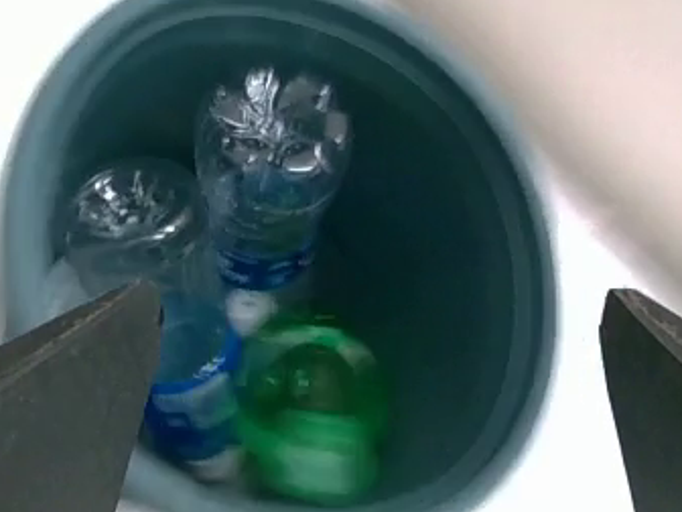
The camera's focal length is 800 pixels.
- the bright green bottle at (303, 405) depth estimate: 410 mm
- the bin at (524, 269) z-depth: 360 mm
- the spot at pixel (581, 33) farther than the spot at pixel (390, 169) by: 229 mm
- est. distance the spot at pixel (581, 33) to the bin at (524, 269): 351 mm
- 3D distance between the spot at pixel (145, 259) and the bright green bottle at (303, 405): 111 mm
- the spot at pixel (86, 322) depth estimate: 127 mm
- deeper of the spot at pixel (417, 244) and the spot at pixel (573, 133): the spot at pixel (573, 133)
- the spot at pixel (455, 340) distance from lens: 385 mm
